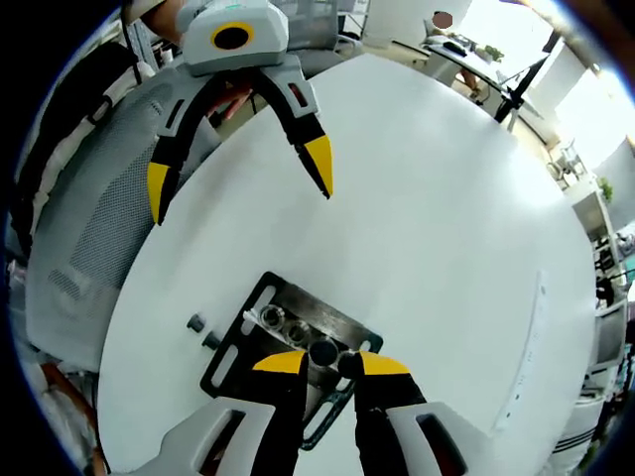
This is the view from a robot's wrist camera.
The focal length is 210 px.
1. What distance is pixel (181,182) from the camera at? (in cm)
24.1 cm
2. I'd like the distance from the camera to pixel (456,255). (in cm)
23.9 cm
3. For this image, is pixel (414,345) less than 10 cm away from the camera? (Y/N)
N
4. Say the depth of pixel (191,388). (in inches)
6.5 in
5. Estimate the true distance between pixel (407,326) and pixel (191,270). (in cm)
24.8 cm
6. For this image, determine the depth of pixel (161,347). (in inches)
6.8 in
